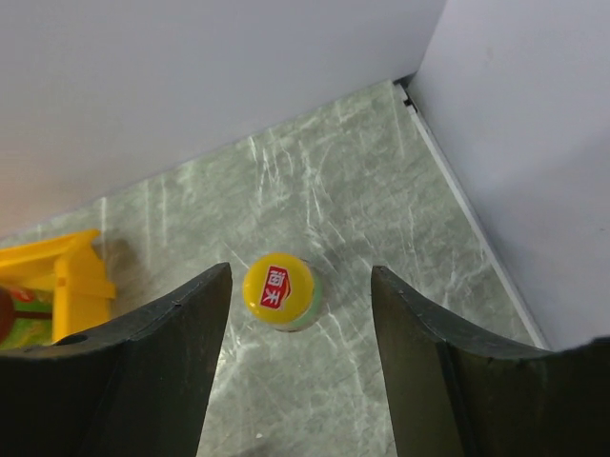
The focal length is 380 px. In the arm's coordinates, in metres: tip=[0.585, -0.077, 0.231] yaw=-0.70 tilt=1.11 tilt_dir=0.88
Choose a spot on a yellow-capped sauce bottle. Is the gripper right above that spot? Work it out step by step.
Yellow-capped sauce bottle: pixel (282, 290)
Where the gripper would land: (302, 279)
Error right in the image ≈ -0.010 m
Error up in the image ≈ -0.006 m
Image right, in the arm's axes = (cos(yaw), sin(yaw)) = (cos(-0.70), sin(-0.70)) = (0.765, -0.644)
Image up, in the arm's axes = (-sin(yaw), cos(yaw)) = (0.644, 0.765)
Move = error right × image right + error up × image up = -0.010 × (0.765, -0.644) + (-0.006) × (0.644, 0.765) = (-0.012, 0.002) m
New position = tip + move = (0.585, -0.077) + (-0.012, 0.002) = (0.573, -0.075) m
Length of the move = √((-0.012)² + 0.002²) = 0.012 m
Lined up (within 0.02 m)? 0.012 < 0.02, so yes
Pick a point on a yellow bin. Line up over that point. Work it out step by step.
Yellow bin: pixel (62, 266)
Where the gripper would land: (302, 279)
Error right in the image ≈ -0.193 m
Error up in the image ≈ 0.020 m
Image right, in the arm's axes = (cos(yaw), sin(yaw)) = (cos(-0.70), sin(-0.70)) = (0.765, -0.644)
Image up, in the arm's axes = (-sin(yaw), cos(yaw)) = (0.644, 0.765)
Move = error right × image right + error up × image up = -0.193 × (0.765, -0.644) + 0.020 × (0.644, 0.765) = (-0.135, 0.140) m
New position = tip + move = (0.585, -0.077) + (-0.135, 0.140) = (0.450, 0.063) m
Length of the move = √((-0.135)² + 0.140²) = 0.194 m
Lined up to begin with (within 0.02 m)? 0.194 ≥ 0.02, so no
